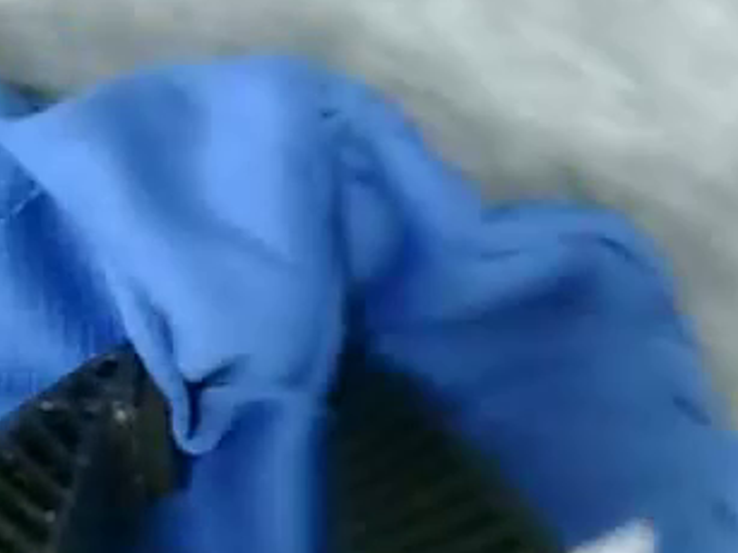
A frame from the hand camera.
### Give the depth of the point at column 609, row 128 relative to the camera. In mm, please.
It's about 115 mm away.

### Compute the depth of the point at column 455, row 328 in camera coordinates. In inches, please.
I'd estimate 4.8 in.

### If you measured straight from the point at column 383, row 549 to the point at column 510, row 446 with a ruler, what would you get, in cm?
About 2.9 cm, straight-line.

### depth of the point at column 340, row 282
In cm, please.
About 11.8 cm.

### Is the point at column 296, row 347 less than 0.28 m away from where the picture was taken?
yes

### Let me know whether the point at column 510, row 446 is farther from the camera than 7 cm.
yes

